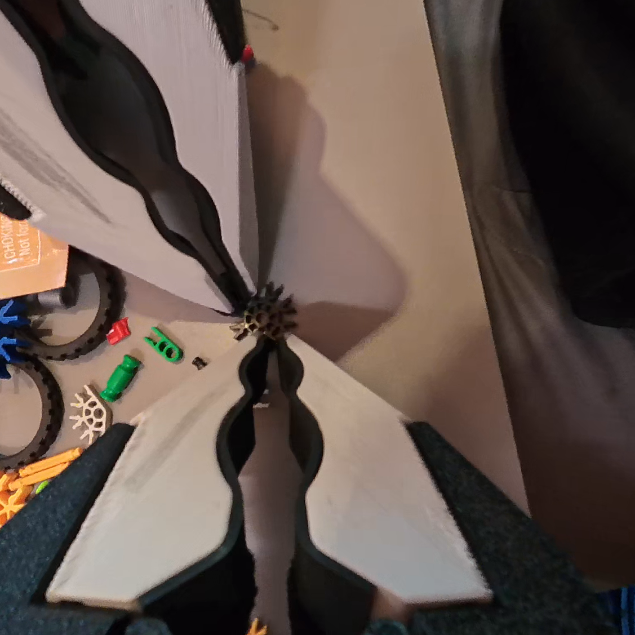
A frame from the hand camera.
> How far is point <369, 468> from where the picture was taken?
Estimated at 8.3 cm.
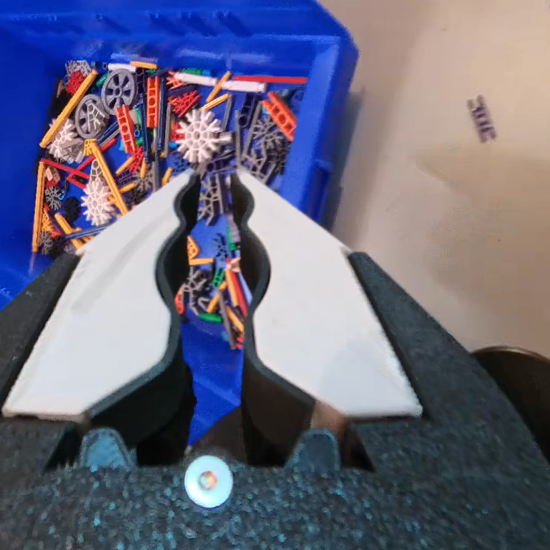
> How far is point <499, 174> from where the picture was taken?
Estimated at 21.9 cm.
